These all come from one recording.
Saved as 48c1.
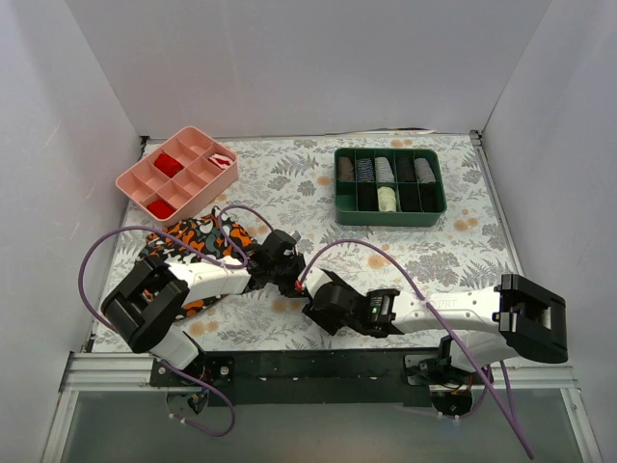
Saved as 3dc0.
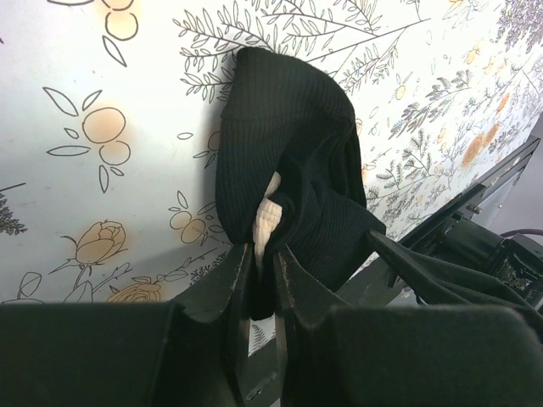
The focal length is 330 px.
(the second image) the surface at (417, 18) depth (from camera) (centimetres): 17.8
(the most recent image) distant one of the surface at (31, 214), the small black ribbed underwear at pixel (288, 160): small black ribbed underwear at pixel (288, 160)
